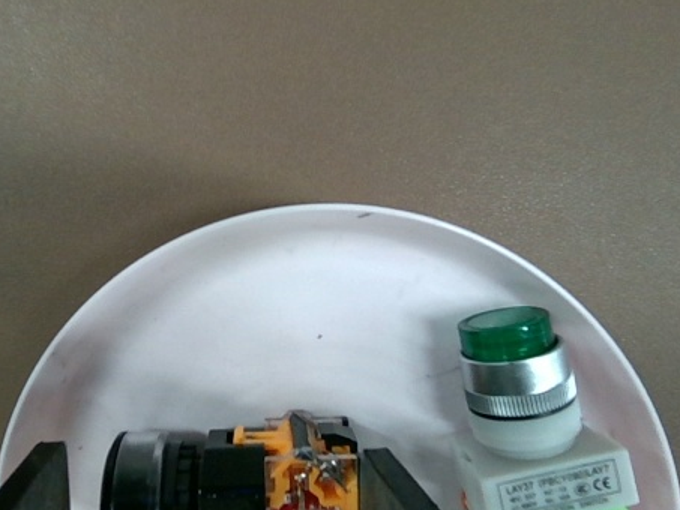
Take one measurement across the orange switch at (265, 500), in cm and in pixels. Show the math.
Actual size ≈ 6.3 cm
Endpoints: (100, 509), (358, 496)
Size in pixels = sqrt((358 - 100)^2 + (509 - 496)^2) = 258 px
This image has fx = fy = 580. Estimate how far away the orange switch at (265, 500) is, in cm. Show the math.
Depth = focal length * actual size / size in pixels = 580 * 6.3 / 258 = 14.2 cm
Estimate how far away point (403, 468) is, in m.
0.135
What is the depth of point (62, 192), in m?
0.174
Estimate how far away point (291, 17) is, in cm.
16.8
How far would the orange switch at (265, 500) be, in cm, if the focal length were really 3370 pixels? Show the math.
Depth = focal length * actual size / size in pixels = 3370 * 6.3 / 258 = 82.3 cm
